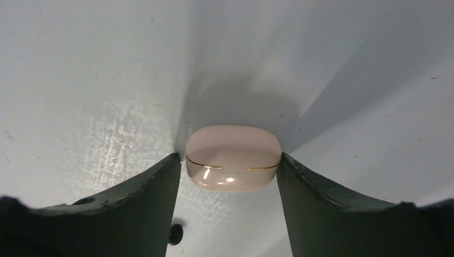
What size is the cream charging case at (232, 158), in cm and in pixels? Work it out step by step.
True size ≈ 5.3 cm
Edges: (186, 158), (280, 158)
Size in the image = 280 − 186 = 94 px
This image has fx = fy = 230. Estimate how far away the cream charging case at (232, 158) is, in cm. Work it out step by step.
Distance = focal length × true size ÷ size in the image = 230 × 5.3 ÷ 94 = 13.0 cm
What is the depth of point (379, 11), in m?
0.097
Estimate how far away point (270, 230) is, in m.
0.223
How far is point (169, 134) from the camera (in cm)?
13.8
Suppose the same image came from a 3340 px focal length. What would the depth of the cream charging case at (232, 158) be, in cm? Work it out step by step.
Distance = focal length × true size ÷ size in the image = 3340 × 5.3 ÷ 94 = 188.3 cm
